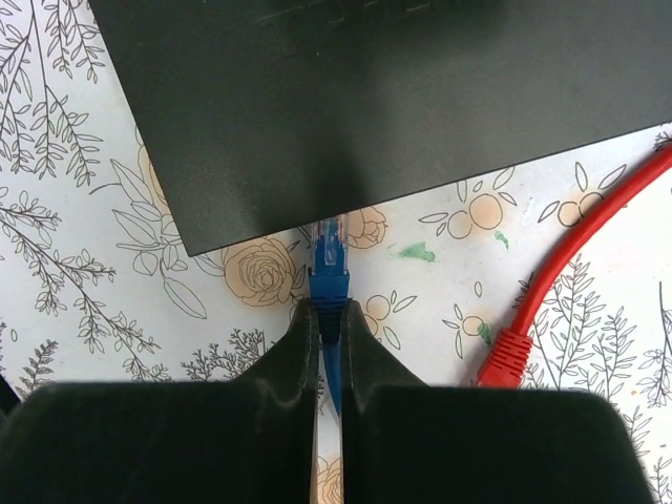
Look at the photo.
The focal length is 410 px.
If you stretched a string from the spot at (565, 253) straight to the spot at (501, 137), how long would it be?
About 5.0 centimetres.
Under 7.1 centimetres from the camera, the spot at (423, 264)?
No.
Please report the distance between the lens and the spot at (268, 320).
About 15.5 centimetres.
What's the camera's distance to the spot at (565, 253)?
About 14.2 centimetres.
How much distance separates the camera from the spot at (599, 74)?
About 11.4 centimetres.
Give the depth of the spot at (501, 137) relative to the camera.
About 12.1 centimetres.
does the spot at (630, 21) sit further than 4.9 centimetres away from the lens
Yes.
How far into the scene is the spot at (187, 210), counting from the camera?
About 12.0 centimetres.
